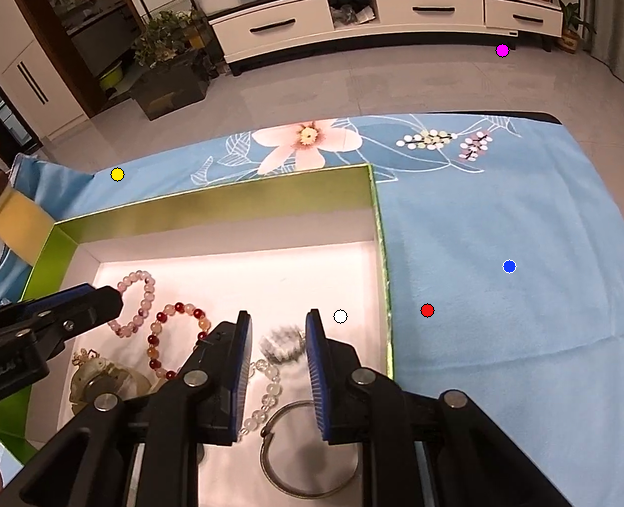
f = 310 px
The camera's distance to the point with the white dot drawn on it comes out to 0.190 metres.
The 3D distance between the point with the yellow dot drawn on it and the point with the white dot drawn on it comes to 0.348 metres.
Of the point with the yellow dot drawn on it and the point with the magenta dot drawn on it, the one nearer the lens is the point with the yellow dot drawn on it.
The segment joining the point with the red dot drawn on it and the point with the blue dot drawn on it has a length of 0.071 metres.
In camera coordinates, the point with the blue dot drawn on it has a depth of 0.183 metres.
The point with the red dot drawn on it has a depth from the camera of 0.182 metres.
